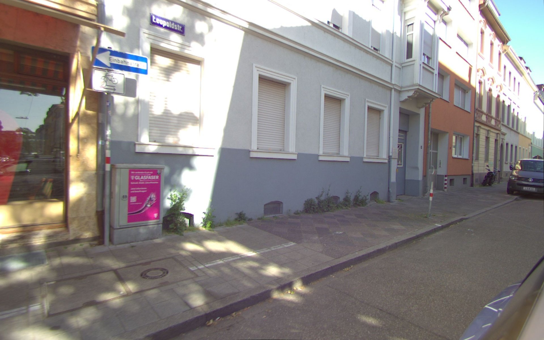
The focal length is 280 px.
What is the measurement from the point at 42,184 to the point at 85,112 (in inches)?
60.7

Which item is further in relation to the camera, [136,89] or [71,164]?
[136,89]

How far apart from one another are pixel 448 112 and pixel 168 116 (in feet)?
47.8

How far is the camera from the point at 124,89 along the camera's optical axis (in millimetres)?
4576

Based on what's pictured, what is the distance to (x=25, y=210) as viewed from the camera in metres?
4.24

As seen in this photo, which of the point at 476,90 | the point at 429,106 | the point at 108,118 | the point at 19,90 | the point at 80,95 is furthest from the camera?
the point at 476,90

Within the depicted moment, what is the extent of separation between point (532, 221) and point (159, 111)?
9.83 m

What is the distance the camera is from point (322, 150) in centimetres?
818

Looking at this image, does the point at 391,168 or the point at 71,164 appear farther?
the point at 391,168

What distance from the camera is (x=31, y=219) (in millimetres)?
4290

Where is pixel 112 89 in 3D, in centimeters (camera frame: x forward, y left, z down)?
(425, 235, -113)

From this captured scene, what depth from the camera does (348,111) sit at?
8932mm

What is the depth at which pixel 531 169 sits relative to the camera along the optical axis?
1447cm

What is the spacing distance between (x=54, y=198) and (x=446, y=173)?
16.6 metres

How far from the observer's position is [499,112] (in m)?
21.9

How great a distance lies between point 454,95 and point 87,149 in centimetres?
1694

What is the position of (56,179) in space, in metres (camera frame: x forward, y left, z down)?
(4.94, 3.72, 0.21)

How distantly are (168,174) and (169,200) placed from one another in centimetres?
47

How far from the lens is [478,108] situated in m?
18.1

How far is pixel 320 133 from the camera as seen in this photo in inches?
320

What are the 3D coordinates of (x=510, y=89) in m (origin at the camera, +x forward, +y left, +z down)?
(24.71, -21.29, -6.55)

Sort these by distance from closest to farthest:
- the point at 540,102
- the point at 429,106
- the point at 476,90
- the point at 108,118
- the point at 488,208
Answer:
the point at 108,118 < the point at 488,208 < the point at 429,106 < the point at 476,90 < the point at 540,102

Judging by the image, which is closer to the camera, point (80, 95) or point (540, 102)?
point (80, 95)
